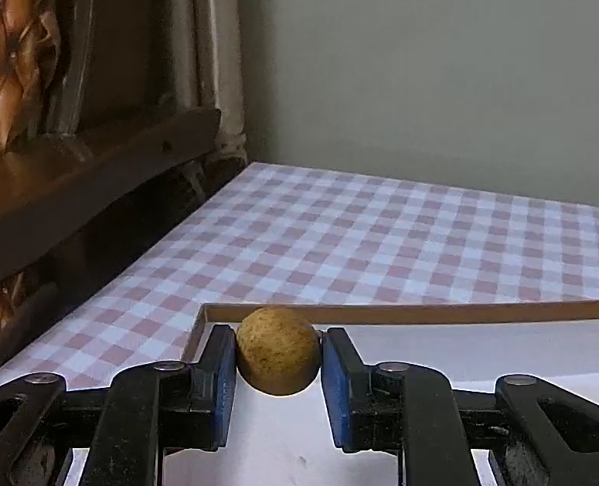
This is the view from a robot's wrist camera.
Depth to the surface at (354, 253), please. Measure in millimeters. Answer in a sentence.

The surface at (354, 253) sits 405 mm from the camera.

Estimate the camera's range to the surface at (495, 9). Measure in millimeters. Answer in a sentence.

The range from the camera to the surface at (495, 9) is 470 mm.

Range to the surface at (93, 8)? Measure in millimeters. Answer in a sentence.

The range from the camera to the surface at (93, 8) is 429 mm.

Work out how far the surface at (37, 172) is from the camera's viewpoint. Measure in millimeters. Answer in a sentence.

The scene depth at the surface at (37, 172) is 372 mm.

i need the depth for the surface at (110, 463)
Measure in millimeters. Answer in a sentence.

In this image, the depth of the surface at (110, 463) is roughly 72 mm.

